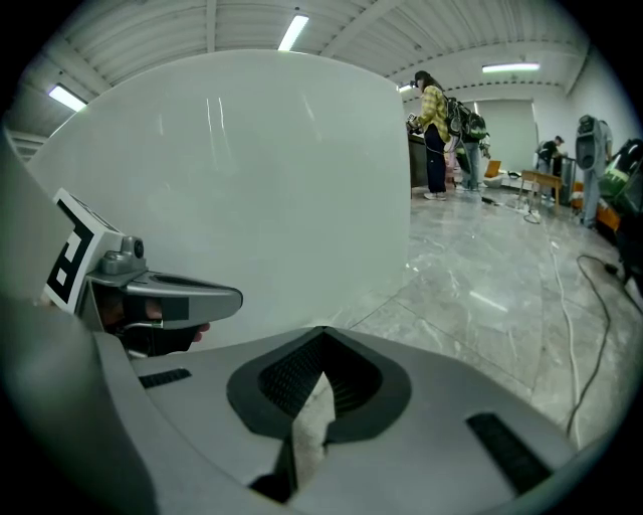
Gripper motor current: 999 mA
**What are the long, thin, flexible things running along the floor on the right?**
Cables

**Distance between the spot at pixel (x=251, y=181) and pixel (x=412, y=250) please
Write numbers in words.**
sixty-one centimetres

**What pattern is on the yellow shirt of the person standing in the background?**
Plaid

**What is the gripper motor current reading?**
The gripper motor current reads 999 mA.

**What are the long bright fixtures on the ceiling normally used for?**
Lighting the room

